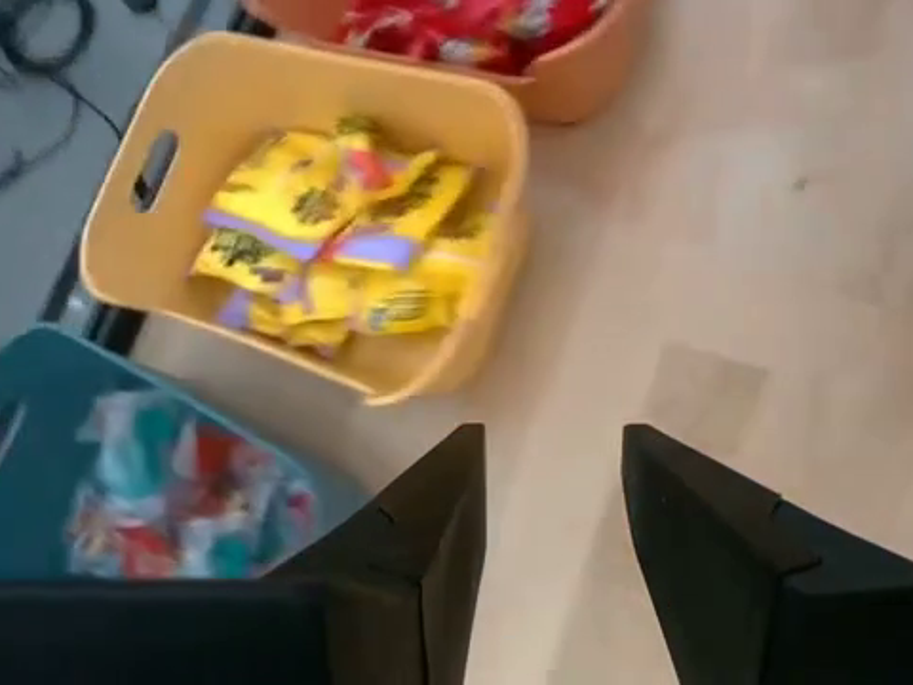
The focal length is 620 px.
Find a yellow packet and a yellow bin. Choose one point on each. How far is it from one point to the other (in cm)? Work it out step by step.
Yellow packet: at (236, 257), depth: about 33.0 cm
Yellow bin: at (240, 86), depth: about 32.2 cm
Gap across the image: about 8.9 cm
Depth gap = 33.0 - 32.2 = 0.8 cm
Straight-line distance = sqrt(gap across the image^2 + depth gap^2) = sqrt(8.9^2 + 0.8^2) = 8.9 cm
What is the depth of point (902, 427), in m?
0.27
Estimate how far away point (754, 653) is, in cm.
6.4
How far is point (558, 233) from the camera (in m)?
0.33
